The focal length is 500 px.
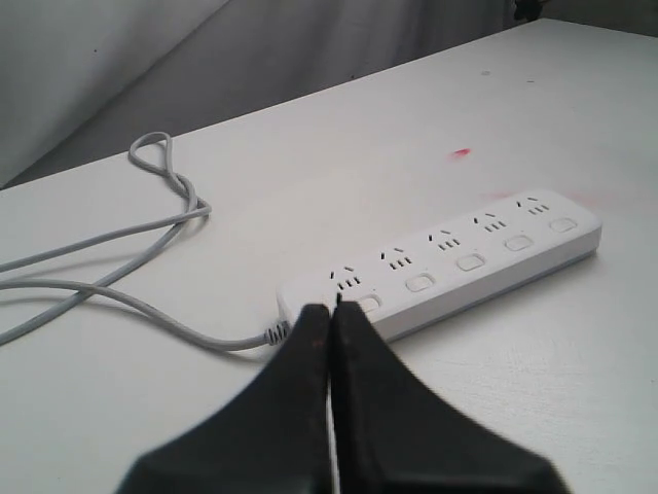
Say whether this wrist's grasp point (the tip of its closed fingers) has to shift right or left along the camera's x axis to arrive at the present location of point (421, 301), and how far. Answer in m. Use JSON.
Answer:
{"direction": "right", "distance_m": 0.057}

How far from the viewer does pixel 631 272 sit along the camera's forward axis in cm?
35.8

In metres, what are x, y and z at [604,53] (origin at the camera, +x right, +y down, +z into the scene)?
(0.376, -0.232, 0.695)

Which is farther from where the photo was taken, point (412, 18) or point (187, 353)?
point (412, 18)

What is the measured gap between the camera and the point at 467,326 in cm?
33.1

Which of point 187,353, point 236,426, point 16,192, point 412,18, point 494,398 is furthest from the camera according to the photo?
point 412,18

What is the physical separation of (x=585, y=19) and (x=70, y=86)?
0.845 meters

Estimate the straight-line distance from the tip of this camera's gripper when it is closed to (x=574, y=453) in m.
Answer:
0.205

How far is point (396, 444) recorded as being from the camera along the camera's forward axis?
0.062m

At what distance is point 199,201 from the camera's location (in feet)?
1.656

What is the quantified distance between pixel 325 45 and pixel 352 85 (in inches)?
11.44

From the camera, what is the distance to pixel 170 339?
36.1 centimetres

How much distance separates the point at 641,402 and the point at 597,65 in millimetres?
523

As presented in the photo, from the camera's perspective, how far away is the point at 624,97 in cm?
58.1

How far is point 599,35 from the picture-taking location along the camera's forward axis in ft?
2.467

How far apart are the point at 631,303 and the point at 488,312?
92 mm

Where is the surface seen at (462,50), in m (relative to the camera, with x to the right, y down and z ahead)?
(0.205, -0.263, 0.773)

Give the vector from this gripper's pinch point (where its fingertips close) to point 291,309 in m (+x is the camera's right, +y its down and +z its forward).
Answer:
(-0.025, 0.023, 0.208)

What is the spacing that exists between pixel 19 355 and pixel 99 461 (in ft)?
0.417

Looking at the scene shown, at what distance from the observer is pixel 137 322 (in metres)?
0.379

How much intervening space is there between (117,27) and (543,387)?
2.448ft

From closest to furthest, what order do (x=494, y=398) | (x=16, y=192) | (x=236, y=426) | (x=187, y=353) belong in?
(x=236, y=426) < (x=494, y=398) < (x=187, y=353) < (x=16, y=192)

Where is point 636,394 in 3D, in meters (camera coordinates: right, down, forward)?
(0.171, 0.094, 0.282)

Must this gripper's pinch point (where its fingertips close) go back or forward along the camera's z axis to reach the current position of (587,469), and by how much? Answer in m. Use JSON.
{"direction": "forward", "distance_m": 0.133}

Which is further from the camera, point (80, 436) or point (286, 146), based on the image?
point (286, 146)

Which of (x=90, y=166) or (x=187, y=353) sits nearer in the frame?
(x=187, y=353)

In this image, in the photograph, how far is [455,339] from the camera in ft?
1.063
